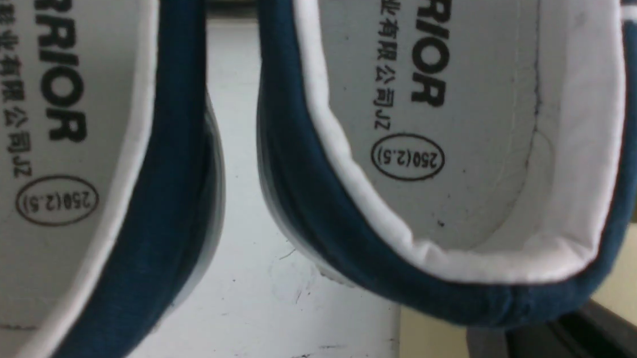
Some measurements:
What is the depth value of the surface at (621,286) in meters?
0.179 m
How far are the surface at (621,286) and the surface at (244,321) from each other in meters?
0.143 m
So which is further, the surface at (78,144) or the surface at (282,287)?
the surface at (282,287)
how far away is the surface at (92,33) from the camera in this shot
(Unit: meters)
0.106 m
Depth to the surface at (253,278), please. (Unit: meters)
0.218 m
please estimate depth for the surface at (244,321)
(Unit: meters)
0.218 m
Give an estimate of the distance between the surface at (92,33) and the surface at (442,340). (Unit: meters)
0.161 m
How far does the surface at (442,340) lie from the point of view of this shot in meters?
0.198 m
